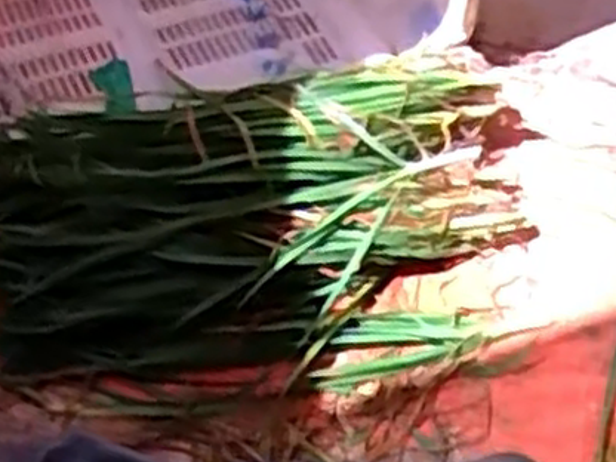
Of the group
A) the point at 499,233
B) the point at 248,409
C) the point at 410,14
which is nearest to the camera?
the point at 248,409

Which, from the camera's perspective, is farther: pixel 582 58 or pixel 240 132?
pixel 582 58

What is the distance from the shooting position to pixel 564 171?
1.087 metres

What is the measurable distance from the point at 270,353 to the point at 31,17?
1.555 feet

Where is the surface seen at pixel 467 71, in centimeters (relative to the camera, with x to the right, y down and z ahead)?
(15.7, -15.7, 102.8)

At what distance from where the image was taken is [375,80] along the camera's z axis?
100.6 centimetres

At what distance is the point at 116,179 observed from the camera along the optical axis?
945 millimetres

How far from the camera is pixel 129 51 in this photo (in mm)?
1105

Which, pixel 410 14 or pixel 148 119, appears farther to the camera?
pixel 410 14

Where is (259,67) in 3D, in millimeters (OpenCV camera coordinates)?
(-51, -173, 1098)

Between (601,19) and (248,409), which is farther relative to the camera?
(601,19)

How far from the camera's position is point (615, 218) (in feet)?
3.460

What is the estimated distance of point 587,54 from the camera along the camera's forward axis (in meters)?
1.163

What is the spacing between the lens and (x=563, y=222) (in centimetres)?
105.0

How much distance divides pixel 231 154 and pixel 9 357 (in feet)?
0.891

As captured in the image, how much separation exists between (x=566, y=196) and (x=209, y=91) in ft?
1.235

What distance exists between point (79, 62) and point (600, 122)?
22.10 inches

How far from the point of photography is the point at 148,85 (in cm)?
106.4

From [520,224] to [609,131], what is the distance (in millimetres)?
179

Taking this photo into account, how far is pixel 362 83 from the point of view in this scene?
100.3 centimetres

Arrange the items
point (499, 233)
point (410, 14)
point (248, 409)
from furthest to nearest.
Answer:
1. point (410, 14)
2. point (499, 233)
3. point (248, 409)

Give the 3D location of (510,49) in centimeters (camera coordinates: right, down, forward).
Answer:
(22.3, -20.1, 115.5)

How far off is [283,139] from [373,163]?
0.089 m
